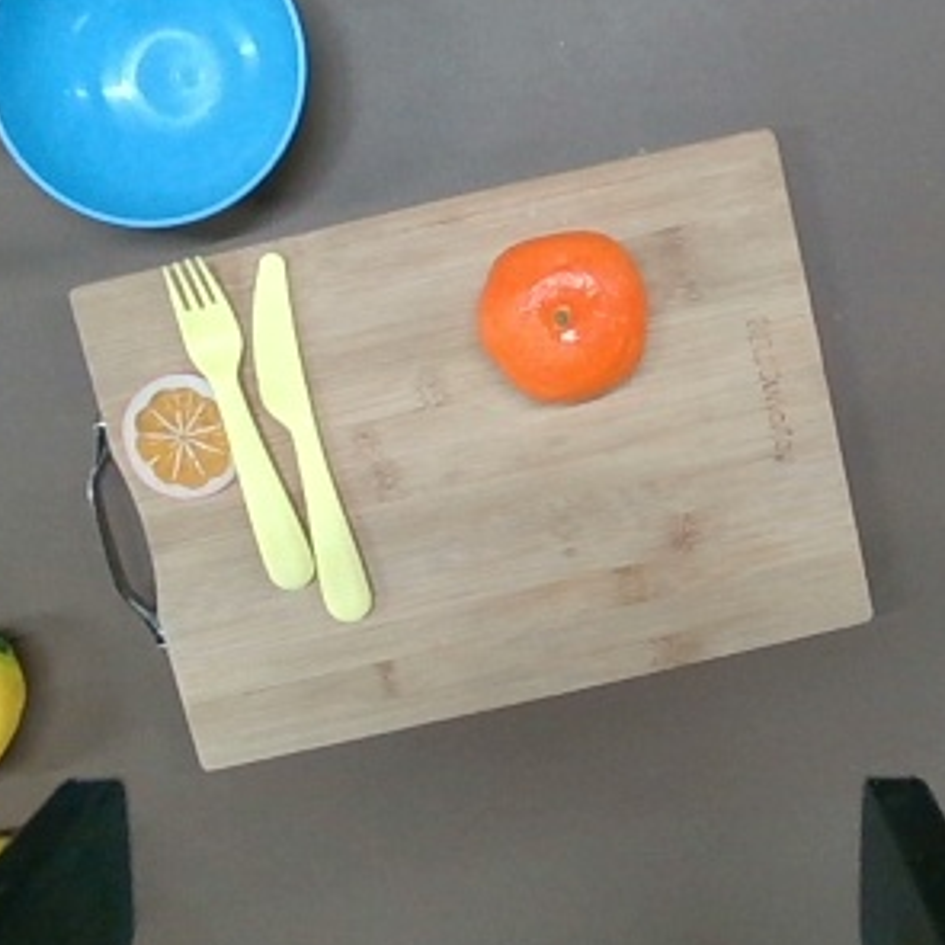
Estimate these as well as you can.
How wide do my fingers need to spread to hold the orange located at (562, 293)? 7.0 cm.
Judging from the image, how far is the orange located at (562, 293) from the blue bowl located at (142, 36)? 22.2 cm.
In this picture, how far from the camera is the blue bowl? 55.1 cm.
